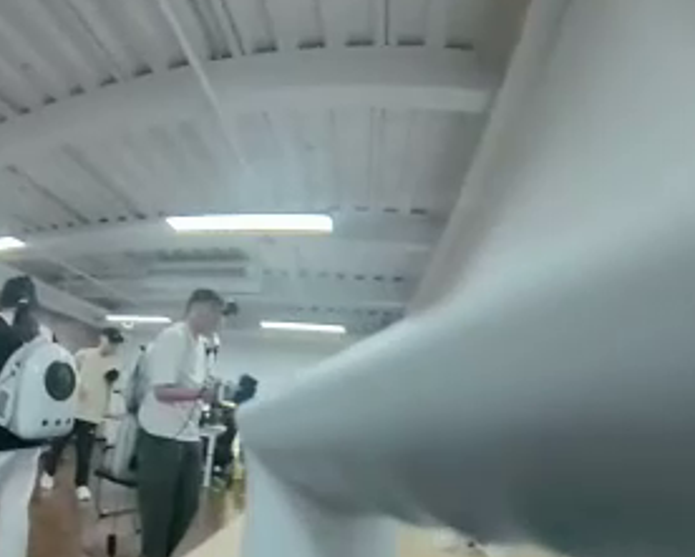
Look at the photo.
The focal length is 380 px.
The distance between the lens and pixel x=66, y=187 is 10.5 feet.
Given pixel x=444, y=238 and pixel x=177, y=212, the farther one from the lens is pixel x=177, y=212.
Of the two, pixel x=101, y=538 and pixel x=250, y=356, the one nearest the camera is pixel x=101, y=538.
